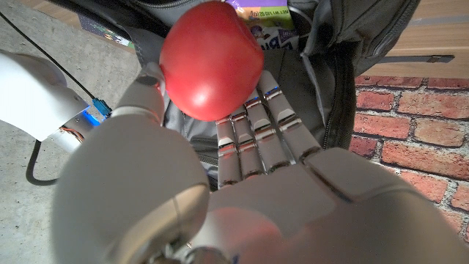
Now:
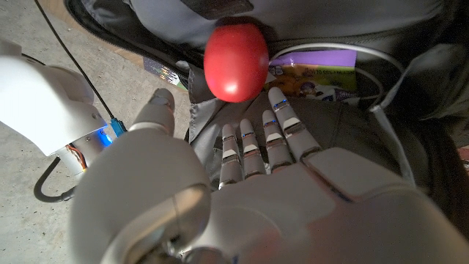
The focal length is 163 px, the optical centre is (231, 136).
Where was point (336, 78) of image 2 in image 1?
[277, 18]
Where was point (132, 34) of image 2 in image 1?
out of view
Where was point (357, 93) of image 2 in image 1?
[296, 31]
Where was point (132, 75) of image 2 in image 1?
[67, 38]
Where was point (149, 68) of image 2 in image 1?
[88, 27]
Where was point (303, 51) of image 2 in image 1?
out of view
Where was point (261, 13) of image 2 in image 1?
out of view
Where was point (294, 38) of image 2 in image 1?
out of view
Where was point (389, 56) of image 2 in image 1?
out of view
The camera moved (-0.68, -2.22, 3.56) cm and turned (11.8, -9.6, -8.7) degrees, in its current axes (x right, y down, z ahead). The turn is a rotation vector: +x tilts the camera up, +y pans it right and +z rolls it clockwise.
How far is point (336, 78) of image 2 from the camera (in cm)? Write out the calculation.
Same point in image 1: (277, 18)
Lens distortion: small, but non-square pixels can throw off triangulation
Depth by eye ≈ 18.9 cm
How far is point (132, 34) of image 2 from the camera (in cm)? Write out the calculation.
Same point in image 1: out of view, so can't triangulate
Depth by eye ≈ 21.6 cm
